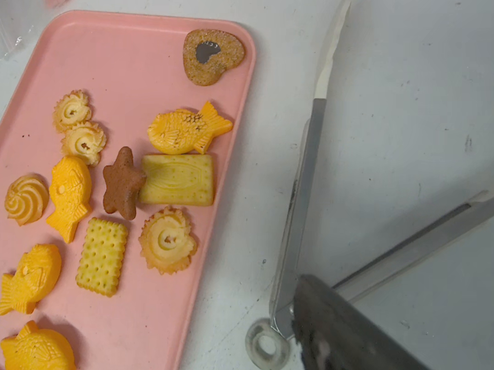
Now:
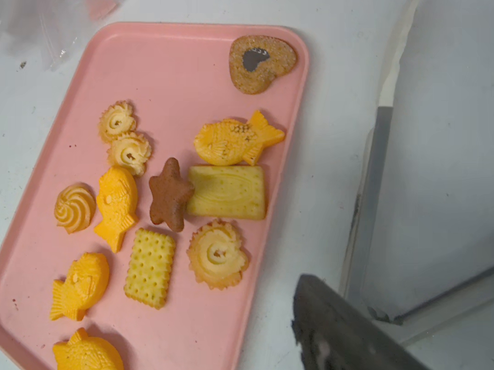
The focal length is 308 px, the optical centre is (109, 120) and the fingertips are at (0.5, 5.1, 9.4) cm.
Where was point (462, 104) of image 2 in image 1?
[383, 97]
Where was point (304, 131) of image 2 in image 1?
[249, 121]
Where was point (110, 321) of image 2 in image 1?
[61, 312]
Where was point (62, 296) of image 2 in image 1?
[12, 290]
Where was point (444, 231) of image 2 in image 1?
[366, 212]
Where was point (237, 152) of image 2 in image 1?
[188, 141]
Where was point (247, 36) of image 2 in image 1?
[200, 30]
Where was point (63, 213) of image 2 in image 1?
[14, 205]
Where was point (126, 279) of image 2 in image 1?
[78, 269]
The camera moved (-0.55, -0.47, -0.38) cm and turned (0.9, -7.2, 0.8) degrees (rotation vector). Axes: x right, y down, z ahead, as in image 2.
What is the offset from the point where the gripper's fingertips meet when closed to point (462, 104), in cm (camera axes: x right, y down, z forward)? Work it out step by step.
In image 1: (383, 97)
Lens distortion: small, but non-square pixels can throw off triangulation
Depth by eye ≈ 19.2 cm
Right of the camera = (x - centre x) · depth / focal length = (462 - 109) · 19.2 / 308 = 22.0 cm
Down from the camera = (y - centre y) · depth / focal length = (104 - 120) · 19.2 / 308 = -1.0 cm
Offset = (right, down, depth) - fingertips = (22.0, -1.0, 19.2) - (0.5, 5.1, 9.4) = (21.5, -6.1, 9.8) cm
Between the fingers? no
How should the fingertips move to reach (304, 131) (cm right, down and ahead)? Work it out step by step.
In image 1: (249, 121)
Lens distortion: small
Corrected for the turn = (249, 121) rotated by (-0.9, 7.2, -0.8) degrees = (299, 124)
Parallax in y = 124 - 131 = -7 px, too small to triangulate
Depth by eye ≈ 22.3 cm
Right of the camera ≈ 14.0 cm
Down from the camera ≈ 0.7 cm
Offset = (right, down, depth) - fingertips = (14.0, 0.7, 22.3) - (0.5, 5.1, 9.4) = (13.5, -4.4, 12.9) cm
Between the fingers? no
